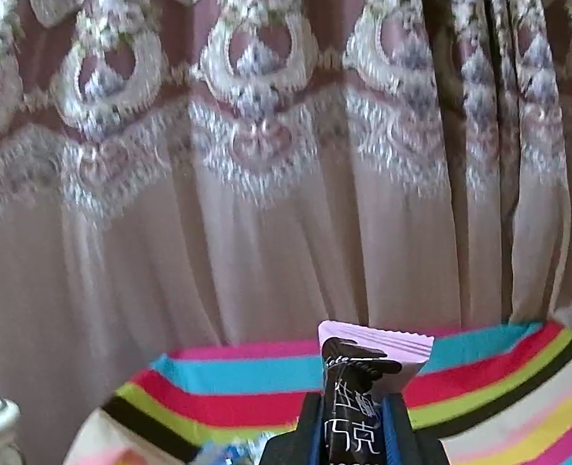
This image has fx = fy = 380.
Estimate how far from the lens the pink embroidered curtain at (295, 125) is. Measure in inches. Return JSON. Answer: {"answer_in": 25.0}
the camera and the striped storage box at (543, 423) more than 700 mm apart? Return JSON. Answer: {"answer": false}
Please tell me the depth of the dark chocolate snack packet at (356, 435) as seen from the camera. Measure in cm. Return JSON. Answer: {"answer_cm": 9.5}
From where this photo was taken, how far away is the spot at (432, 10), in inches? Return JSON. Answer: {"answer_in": 25.9}
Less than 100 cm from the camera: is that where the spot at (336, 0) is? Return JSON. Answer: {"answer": true}
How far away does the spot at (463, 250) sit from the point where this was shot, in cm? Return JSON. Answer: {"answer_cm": 66.5}
